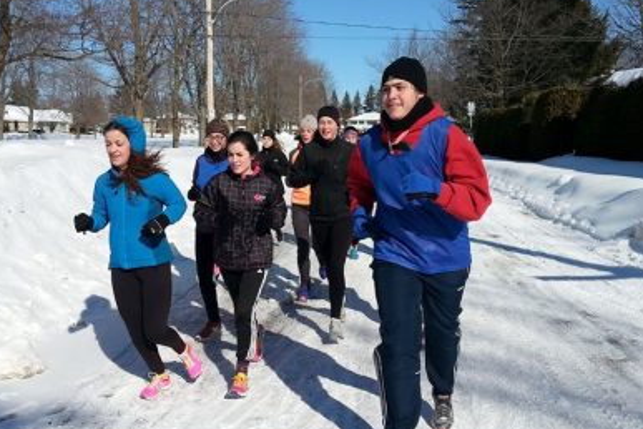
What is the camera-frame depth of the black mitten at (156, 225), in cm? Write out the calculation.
Edge pixels: (144, 225), (169, 225)
Physical size parallel to the image plane: about 16.4 cm
Apparent size = 169 - 144 = 25 px
Focal length: about 620 px
Distance from the camera = focal length * physical size / apparent size = 620 * 16.4 / 25 = 406.7 cm
